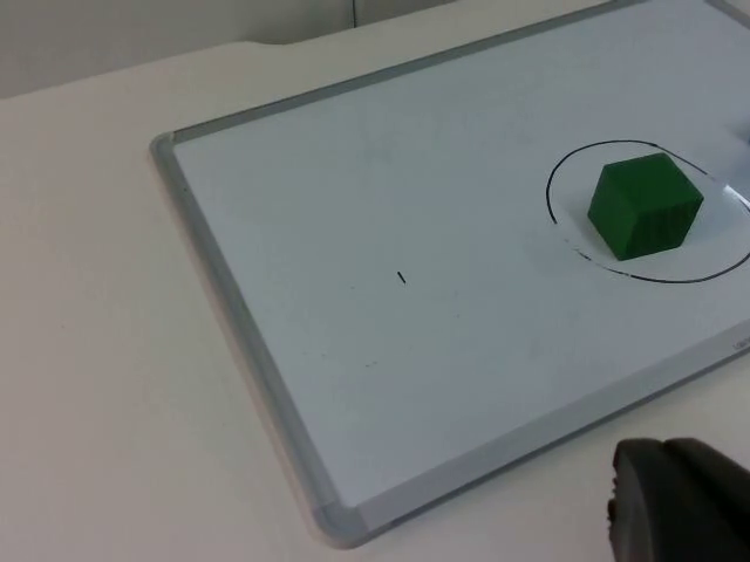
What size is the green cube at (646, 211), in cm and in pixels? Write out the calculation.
Real span ≈ 6.7 cm
Edge pixels: (634, 159), (656, 251)
Span in the image = sqrt((656 - 634)^2 + (251 - 159)^2) = 95 px
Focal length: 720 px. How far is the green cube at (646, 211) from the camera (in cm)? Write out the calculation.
Distance = focal length * real span / span in the image = 720 * 6.7 / 95 = 50.8 cm
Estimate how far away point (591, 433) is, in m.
0.43
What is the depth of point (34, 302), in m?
0.50
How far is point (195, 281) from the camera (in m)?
0.51
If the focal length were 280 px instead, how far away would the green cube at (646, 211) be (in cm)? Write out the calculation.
Distance = focal length * real span / span in the image = 280 * 6.7 / 95 = 19.7 cm
